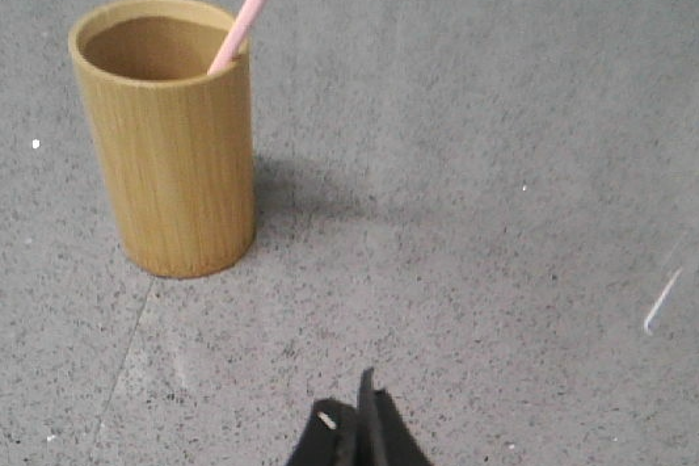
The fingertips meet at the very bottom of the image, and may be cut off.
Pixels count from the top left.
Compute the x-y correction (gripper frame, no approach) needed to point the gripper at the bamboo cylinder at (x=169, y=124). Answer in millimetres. Move 83 millimetres to the left and 30 millimetres up.
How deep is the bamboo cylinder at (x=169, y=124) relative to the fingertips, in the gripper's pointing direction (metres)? 0.200 metres in the pointing direction.
